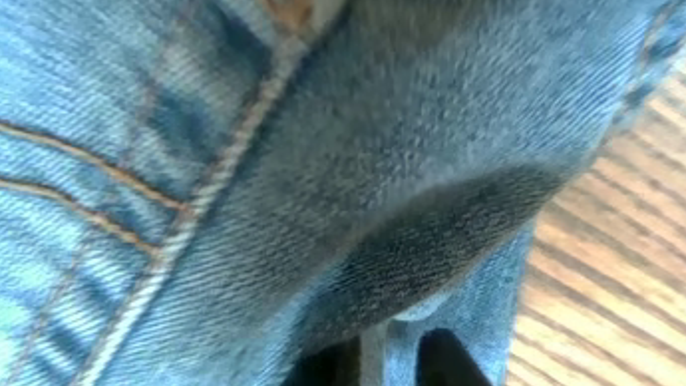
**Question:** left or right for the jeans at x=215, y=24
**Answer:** left

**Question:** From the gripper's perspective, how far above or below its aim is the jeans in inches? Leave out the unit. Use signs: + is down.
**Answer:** -1.5

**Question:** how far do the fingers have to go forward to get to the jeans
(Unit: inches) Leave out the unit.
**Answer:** 1.4

